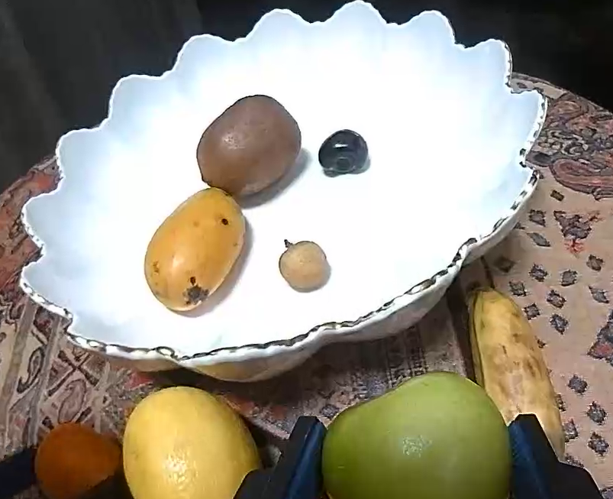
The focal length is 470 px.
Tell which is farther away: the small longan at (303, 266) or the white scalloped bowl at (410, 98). the white scalloped bowl
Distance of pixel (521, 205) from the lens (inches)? 6.2 inches
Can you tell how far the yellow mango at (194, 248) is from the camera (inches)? 8.8 inches
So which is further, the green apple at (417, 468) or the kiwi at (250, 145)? the kiwi
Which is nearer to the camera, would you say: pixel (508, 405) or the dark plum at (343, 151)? pixel (508, 405)
